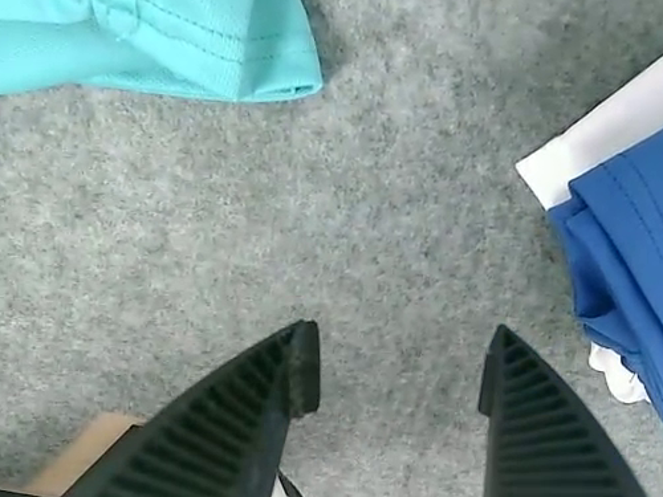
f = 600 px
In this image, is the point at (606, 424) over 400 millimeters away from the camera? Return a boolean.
false
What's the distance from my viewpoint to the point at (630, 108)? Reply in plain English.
The distance between the lens and the point at (630, 108) is 191 millimeters.
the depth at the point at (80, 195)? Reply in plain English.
The depth at the point at (80, 195) is 225 millimeters.
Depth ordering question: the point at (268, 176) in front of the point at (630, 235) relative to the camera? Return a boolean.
false
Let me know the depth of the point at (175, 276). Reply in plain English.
The point at (175, 276) sits 235 millimeters from the camera.
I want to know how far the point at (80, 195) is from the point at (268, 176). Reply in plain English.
The vector from the point at (80, 195) to the point at (268, 176) has a length of 70 millimeters.
